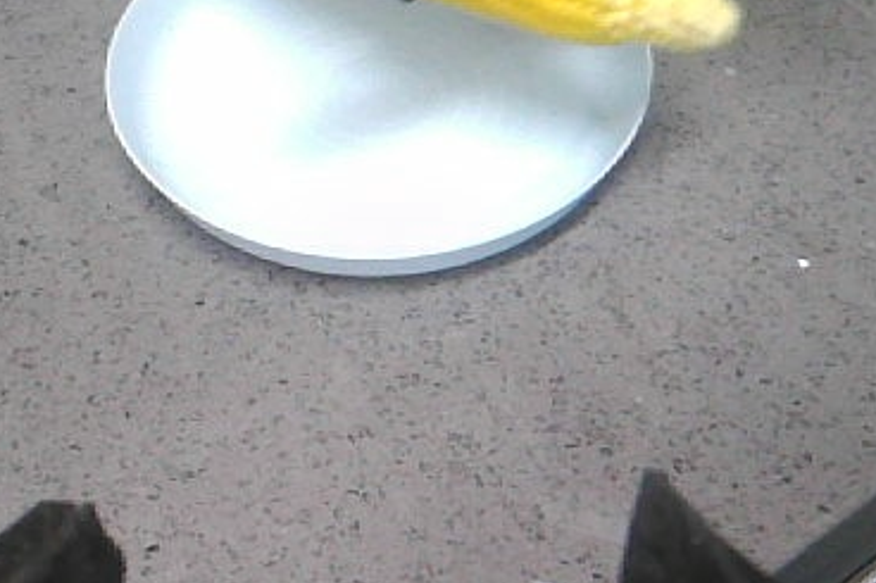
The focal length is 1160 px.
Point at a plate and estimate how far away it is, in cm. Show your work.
Position in the image: (343, 129)
Opposite edges: (110, 43), (587, 193)
Size in the image = √((587 - 110)² + (193 - 43)²) = 500 px
Real size ≈ 17.1 cm
Distance from the camera = focal length × real size / size in the image = 1160 × 17.1 / 500 = 39.7 cm
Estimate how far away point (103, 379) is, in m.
0.340
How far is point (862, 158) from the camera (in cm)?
38.3
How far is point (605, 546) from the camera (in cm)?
30.3
